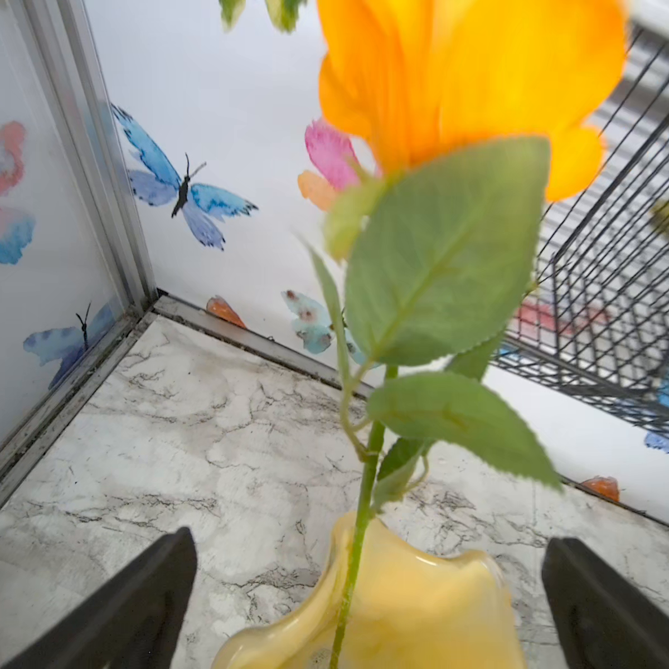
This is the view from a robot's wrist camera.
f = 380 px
How far in front of the end effector tip, along its axis, is the yellow ruffled vase @ (430, 607)?
Answer: 46 mm more.
How far above or below the gripper's pointing line does the yellow ruffled vase @ (430, 607) sit in the in-hand camera?
Answer: Estimate: 102 mm down.
Determine if the yellow ruffled vase @ (430, 607) is positioned left of the end effector. True or false?
Answer: false
